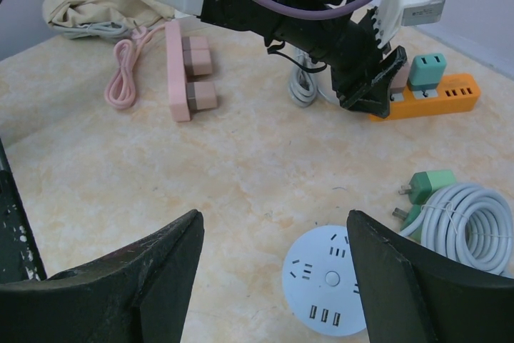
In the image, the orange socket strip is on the right.
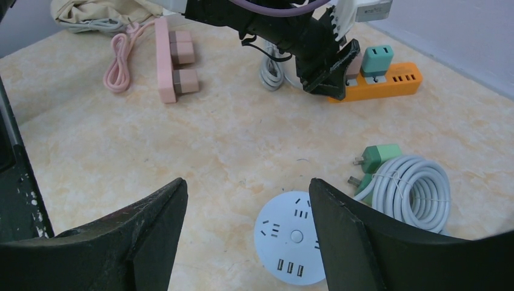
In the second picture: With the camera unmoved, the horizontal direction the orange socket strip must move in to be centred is left.
